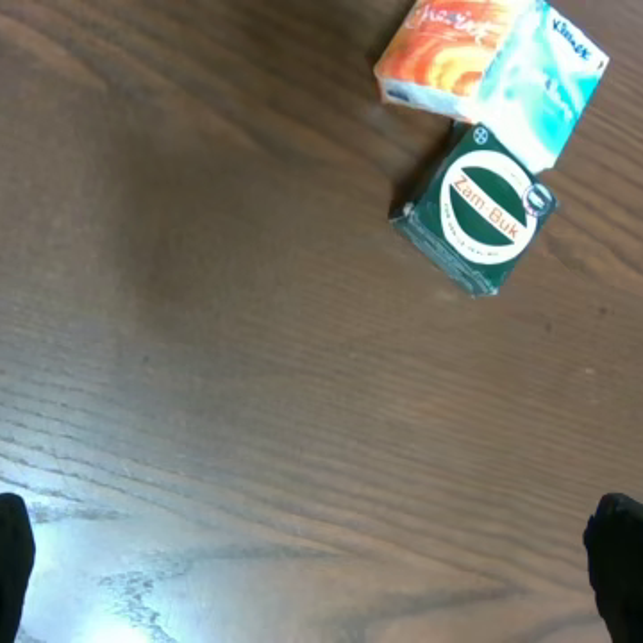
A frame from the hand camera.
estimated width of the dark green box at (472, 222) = 6.1 cm
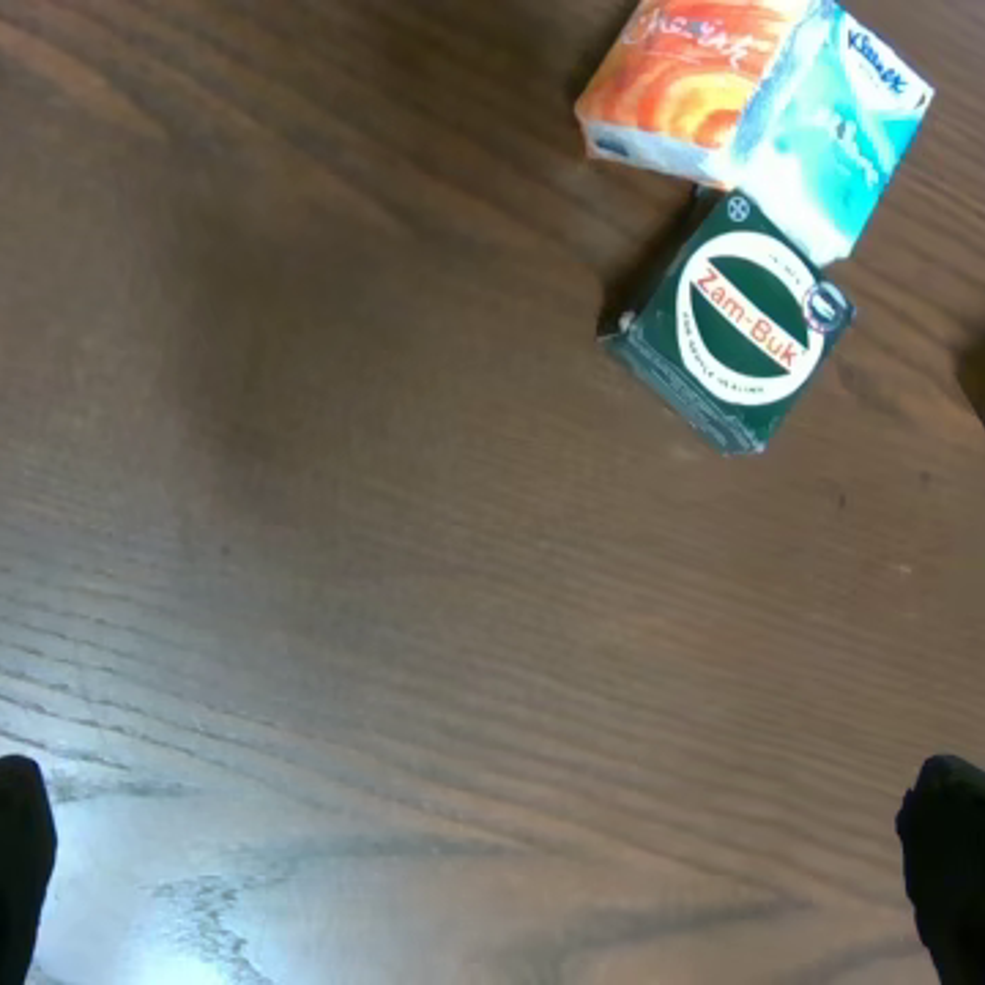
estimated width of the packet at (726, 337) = 6.1 cm
